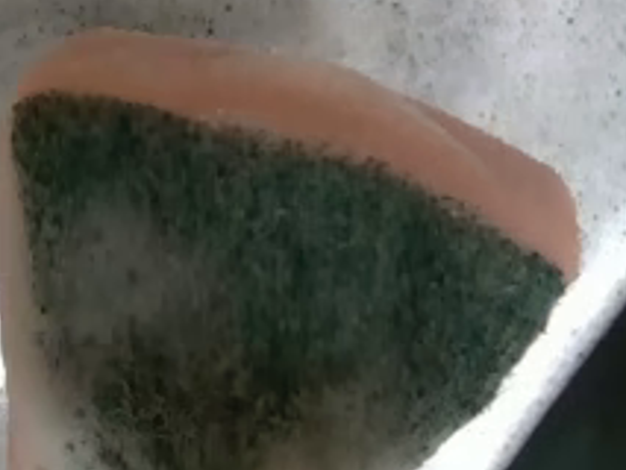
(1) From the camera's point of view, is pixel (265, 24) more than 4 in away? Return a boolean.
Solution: True
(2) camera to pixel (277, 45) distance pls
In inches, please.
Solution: 7.5
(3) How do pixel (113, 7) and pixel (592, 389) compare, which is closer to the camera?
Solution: pixel (113, 7)
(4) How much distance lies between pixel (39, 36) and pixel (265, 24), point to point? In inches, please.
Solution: 1.8
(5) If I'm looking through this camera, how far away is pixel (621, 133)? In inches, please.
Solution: 8.0
